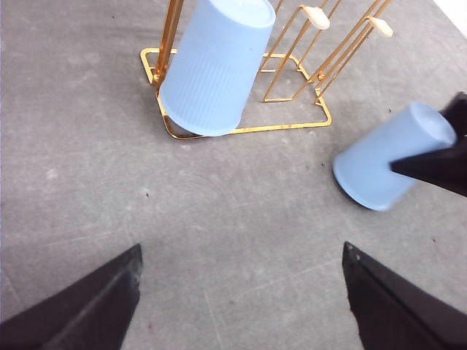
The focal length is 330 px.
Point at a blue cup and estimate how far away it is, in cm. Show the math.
Location: (419, 130)
Opposite edges: (349, 195), (434, 110)
Size in the image = √((434 - 349)² + (195 - 110)²) = 120 px
Actual size ≈ 12.3 cm
Distance from the camera = focal length · actual size / size in the image = 330 · 12.3 / 120 = 33.8 cm
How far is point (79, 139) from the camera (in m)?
0.308
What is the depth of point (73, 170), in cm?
29.0
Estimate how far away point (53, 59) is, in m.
0.342
